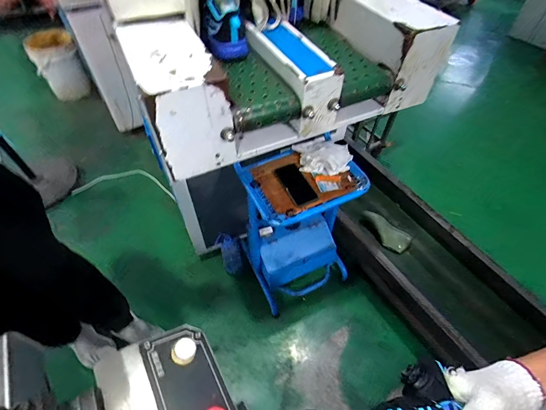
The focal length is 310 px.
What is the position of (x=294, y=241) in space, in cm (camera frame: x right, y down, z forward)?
(8.9, 15.6, 130.8)

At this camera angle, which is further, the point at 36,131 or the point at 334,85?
the point at 36,131

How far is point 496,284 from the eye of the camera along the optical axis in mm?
1217

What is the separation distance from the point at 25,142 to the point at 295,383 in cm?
222.7

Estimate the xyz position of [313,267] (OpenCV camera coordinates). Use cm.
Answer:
(17.7, 27.2, 134.7)

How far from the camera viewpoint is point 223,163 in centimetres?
69.4

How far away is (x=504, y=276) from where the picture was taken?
3.995 ft

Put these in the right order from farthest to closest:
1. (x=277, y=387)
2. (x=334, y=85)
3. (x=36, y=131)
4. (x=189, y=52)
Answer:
1. (x=36, y=131)
2. (x=277, y=387)
3. (x=334, y=85)
4. (x=189, y=52)

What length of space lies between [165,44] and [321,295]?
1133 mm

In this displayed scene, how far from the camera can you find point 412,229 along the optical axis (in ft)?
4.638

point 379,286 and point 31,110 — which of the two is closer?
point 379,286

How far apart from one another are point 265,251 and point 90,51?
4.735 feet

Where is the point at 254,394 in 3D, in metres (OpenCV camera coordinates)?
(-0.069, 0.697, 1.138)

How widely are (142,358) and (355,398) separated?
97.9 cm

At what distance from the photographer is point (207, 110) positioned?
1.884 feet

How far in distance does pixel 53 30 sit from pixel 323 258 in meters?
2.239

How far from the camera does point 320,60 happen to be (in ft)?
2.335

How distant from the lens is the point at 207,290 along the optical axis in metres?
1.304

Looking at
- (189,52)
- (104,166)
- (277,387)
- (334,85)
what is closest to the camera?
(189,52)

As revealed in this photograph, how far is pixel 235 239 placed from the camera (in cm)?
135.5

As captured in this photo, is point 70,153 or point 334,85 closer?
point 334,85

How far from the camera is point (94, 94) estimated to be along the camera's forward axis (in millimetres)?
2316

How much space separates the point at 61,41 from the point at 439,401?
105.48 inches
